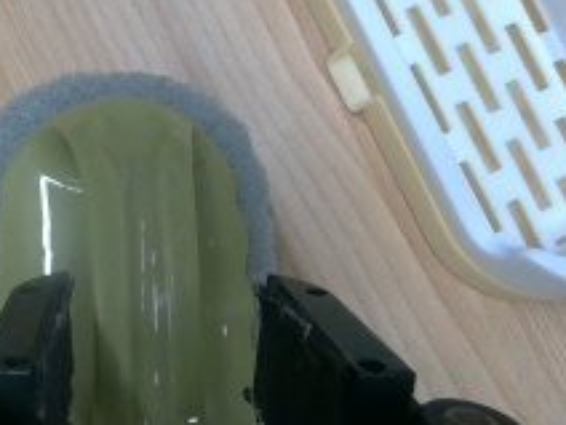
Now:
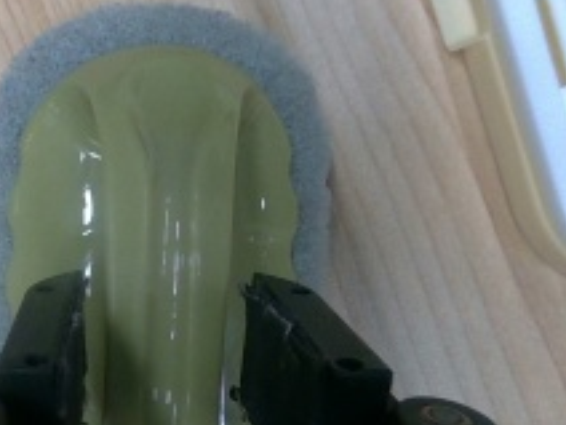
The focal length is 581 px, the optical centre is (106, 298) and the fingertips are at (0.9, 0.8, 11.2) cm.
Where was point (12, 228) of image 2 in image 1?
out of view
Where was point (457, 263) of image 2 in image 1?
[389, 286]
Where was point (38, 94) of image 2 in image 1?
[13, 146]
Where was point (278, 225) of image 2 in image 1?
[232, 244]
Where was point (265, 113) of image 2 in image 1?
[211, 152]
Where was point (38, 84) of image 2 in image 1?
[12, 137]
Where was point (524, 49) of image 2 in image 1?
[410, 105]
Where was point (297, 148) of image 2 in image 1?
[241, 183]
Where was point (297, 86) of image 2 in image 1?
[233, 134]
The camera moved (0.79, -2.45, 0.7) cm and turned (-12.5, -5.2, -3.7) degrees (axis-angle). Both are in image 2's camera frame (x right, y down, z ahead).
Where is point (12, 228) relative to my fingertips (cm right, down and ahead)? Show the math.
Match in image 1: out of view, so can't triangulate
Estimated depth ~ 11.0 cm
Right of the camera = (x - centre x) * depth / focal length = (12 - 106) * 11.0 / 581 = -1.8 cm
Down from the camera = (y - centre y) * depth / focal length = (228 - 298) * 11.0 / 581 = -1.3 cm
Offset = (right, down, depth) - fingertips = (-1.8, -1.3, 11.0) - (0.9, 0.8, 11.2) = (-2.7, -2.1, -0.2) cm
Between the fingers? no
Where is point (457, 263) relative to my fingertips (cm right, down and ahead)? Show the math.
Match in image 1: (389, 286)
Lens distortion: small
With the camera's turn undone = (389, 286) rotated by (12.5, 5.2, 3.7) degrees = (471, 174)
Disparity in y = 174 - 263 = -89 px
Pixels from centre = 174 - 298 = -124 px
Depth = (focal length * move down - pixels from centre * move ahead) / disparity = (581 * (-2.45) - (-124) * 0.7) / (-89) = (-1423.45 - (-86.8)) / (-89) = -1336.65 / (-89) = 15.0 cm
Right of the camera = (x - centre x) * depth / focal length = (457 - 106) * 15.0 / 581 = 9.1 cm
Down from the camera = (y - centre y) * depth / focal length = (263 - 298) * 15.0 / 581 = -0.9 cm
Offset = (right, down, depth) - fingertips = (9.1, -0.9, 15.0) - (0.9, 0.8, 11.2) = (8.2, -1.7, 3.8) cm
Between the fingers? no
